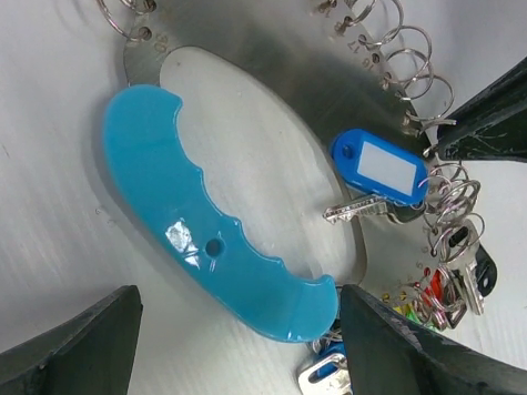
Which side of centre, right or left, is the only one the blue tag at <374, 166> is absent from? Left
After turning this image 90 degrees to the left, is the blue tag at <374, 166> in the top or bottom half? Top
